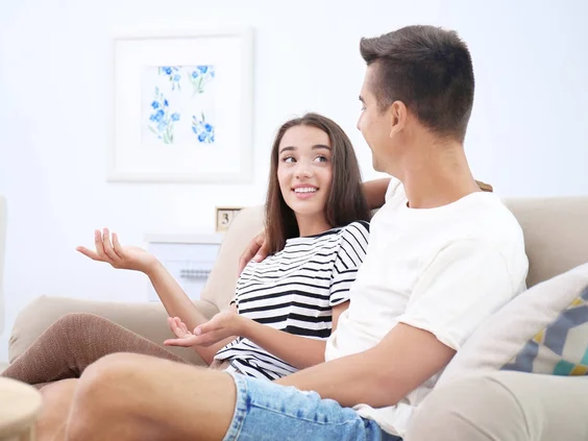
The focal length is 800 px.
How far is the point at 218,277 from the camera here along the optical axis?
2.33 metres

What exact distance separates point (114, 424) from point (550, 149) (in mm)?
2829

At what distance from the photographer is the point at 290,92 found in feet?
12.4

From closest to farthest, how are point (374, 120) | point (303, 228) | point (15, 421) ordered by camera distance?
point (15, 421) → point (374, 120) → point (303, 228)

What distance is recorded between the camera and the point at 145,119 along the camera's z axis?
3881mm

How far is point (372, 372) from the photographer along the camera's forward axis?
1.28 meters

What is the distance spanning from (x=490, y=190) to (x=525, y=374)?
2.16 feet

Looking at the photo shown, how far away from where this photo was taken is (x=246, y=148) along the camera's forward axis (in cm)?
378

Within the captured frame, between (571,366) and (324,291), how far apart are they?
736 mm

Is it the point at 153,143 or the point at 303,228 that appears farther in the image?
the point at 153,143

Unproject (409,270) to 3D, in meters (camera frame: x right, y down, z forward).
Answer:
(0.21, 0.09, 1.42)

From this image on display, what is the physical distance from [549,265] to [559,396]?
0.59 m

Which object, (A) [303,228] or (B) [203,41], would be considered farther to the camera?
(B) [203,41]

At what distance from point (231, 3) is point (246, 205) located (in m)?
0.96

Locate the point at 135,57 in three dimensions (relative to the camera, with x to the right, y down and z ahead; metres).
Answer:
(-0.77, -0.79, 3.88)

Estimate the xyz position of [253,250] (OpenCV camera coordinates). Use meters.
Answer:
(-0.11, 0.08, 2.15)

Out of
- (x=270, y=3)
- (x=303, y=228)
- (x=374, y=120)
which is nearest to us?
(x=374, y=120)

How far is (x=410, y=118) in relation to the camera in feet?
4.97

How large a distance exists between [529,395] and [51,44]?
3505 mm

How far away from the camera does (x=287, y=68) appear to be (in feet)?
12.4

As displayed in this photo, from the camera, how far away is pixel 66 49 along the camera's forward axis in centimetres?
397

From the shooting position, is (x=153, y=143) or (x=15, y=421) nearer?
(x=15, y=421)

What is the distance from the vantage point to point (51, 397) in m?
1.61
